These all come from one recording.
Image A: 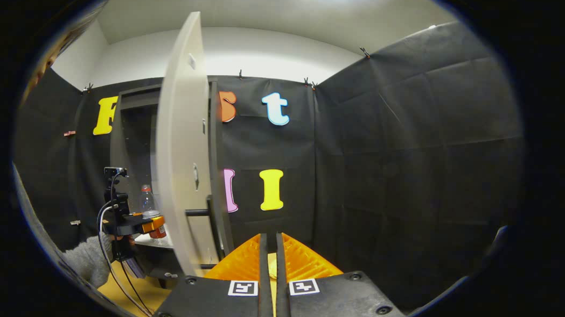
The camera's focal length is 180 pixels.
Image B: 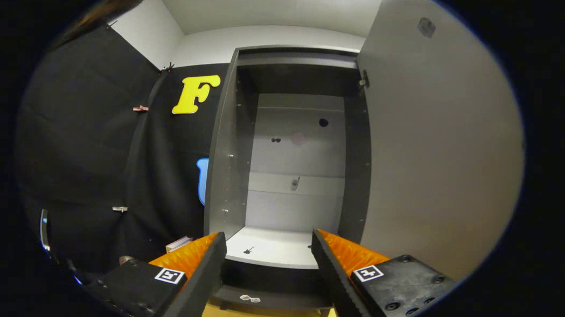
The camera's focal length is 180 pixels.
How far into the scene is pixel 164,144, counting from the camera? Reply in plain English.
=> From where the picture was taken, pixel 164,144 is about 77.2 cm away.
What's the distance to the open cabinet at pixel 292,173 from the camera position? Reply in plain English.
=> Seen from the camera, the open cabinet at pixel 292,173 lies at a depth of 60.1 cm.
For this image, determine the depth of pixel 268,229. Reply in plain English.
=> Pixel 268,229 has a depth from the camera of 56.8 cm.
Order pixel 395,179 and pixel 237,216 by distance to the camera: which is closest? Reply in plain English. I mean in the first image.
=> Of pixel 395,179 and pixel 237,216, the one in front from the camera's view is pixel 395,179.
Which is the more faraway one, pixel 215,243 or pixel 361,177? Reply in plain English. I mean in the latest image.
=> Of pixel 215,243 and pixel 361,177, the one with the larger depth is pixel 361,177.
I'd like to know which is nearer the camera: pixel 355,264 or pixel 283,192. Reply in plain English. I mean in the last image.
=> For pixel 355,264 versus pixel 283,192, closer to the camera is pixel 355,264.
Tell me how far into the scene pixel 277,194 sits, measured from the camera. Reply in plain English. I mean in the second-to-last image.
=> Pixel 277,194 sits 107.0 cm from the camera.
